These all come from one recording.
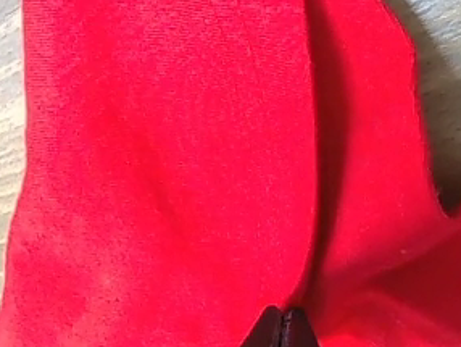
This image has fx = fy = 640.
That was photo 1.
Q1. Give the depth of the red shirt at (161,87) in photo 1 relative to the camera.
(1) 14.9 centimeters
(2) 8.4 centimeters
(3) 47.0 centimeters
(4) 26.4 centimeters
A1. 1

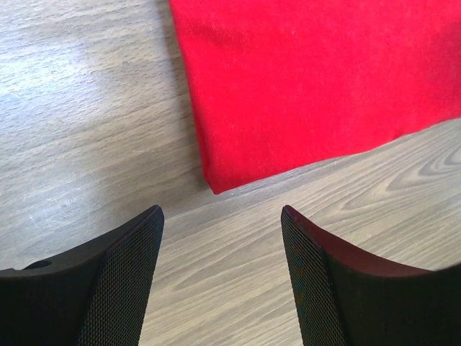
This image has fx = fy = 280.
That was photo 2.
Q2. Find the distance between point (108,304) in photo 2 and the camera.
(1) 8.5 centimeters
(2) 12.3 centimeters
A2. 1

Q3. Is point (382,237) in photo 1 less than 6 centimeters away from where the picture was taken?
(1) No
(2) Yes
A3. 1

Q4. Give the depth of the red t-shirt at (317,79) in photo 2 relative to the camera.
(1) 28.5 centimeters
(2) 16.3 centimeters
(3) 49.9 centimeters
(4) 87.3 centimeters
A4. 2

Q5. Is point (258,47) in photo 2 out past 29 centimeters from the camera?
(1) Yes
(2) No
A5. 2

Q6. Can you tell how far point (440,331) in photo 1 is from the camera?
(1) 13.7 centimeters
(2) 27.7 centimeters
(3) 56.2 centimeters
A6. 1

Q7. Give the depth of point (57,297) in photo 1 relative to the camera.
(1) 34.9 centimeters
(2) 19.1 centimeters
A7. 2

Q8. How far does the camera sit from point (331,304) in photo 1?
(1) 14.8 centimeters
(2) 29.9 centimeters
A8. 1

